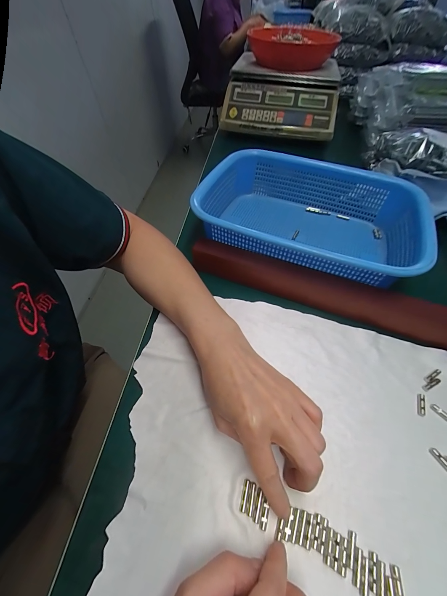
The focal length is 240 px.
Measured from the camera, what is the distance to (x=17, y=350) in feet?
0.598

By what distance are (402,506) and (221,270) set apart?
10.76 inches

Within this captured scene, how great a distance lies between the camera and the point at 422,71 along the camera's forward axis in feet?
1.573

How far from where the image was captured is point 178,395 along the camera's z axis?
9.20 inches

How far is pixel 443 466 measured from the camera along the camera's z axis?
20.1 centimetres

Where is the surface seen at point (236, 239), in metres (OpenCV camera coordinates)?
(0.016, -0.073, 0.301)

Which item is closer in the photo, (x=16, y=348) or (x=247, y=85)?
(x=16, y=348)

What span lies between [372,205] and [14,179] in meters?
0.438

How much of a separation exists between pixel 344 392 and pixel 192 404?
0.150m

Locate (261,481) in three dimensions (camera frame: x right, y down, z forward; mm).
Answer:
(26, 128, 168)

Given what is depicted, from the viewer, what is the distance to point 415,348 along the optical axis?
26.7cm

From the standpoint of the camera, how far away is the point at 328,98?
53.8cm

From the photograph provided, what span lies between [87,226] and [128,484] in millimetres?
233

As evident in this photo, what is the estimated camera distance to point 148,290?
0.892 ft

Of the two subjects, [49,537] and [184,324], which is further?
[49,537]

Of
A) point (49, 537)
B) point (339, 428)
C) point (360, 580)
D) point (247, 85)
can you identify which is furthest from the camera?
point (247, 85)

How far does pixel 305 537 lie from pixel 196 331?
173 mm

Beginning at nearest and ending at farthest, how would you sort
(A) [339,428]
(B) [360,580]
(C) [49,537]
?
(B) [360,580] < (A) [339,428] < (C) [49,537]

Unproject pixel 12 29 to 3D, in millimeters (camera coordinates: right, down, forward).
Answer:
(-875, -1115, 995)

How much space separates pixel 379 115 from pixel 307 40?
0.231 m

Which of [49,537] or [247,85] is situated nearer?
[49,537]

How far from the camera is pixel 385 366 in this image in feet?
0.834

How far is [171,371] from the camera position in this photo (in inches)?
9.70
